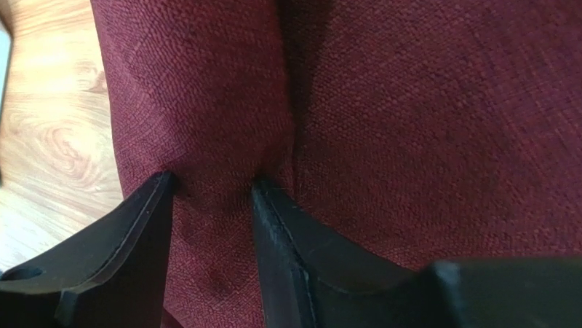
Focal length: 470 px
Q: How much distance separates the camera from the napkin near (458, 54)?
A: approximately 9.9 centimeters
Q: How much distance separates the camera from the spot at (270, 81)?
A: approximately 11.7 centimeters
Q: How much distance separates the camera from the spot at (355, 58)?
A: approximately 11.3 centimeters
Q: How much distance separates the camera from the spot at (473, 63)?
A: approximately 9.9 centimeters
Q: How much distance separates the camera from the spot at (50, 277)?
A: approximately 6.8 centimeters
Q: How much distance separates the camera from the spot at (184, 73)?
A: approximately 10.8 centimeters
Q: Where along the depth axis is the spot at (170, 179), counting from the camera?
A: approximately 13.3 centimeters
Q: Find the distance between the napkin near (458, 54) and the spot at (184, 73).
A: approximately 5.9 centimeters
